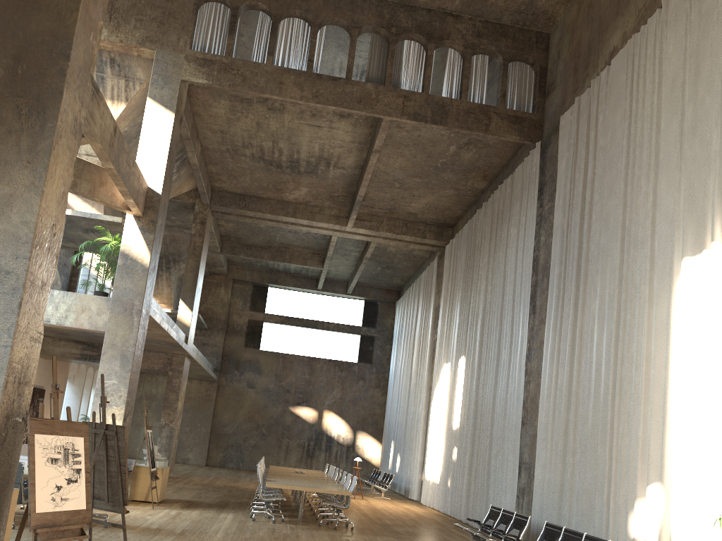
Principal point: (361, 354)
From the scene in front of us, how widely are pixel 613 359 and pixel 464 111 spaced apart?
727 cm

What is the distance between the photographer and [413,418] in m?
22.4

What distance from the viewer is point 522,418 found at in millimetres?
12958

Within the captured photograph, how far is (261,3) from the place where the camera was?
13.5 m

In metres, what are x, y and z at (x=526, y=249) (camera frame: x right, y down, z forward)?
(3.61, -2.28, 13.53)

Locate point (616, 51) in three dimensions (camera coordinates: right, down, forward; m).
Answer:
(4.52, -5.35, 10.95)

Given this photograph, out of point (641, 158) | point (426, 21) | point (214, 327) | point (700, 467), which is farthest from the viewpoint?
point (214, 327)

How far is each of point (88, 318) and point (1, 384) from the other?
25.1ft

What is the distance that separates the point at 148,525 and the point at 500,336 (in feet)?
28.6

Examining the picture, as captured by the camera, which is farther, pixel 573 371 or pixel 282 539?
pixel 573 371

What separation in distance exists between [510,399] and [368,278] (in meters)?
16.3

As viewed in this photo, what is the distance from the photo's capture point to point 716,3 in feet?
26.3

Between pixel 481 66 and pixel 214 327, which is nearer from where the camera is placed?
pixel 481 66

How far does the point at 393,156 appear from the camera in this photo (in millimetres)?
16543

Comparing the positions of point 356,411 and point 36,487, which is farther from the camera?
point 356,411

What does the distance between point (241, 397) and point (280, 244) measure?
7.81 meters

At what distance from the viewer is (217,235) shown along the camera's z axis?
23.9 metres

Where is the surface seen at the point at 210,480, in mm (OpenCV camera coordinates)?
(-4965, 4155, 20437)

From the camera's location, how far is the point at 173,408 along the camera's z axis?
19147mm

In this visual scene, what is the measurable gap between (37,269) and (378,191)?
14363 mm

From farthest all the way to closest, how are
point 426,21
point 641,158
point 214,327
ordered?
point 214,327 > point 426,21 > point 641,158

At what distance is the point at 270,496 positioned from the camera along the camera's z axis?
12.6 m

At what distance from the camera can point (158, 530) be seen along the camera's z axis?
9.48 meters
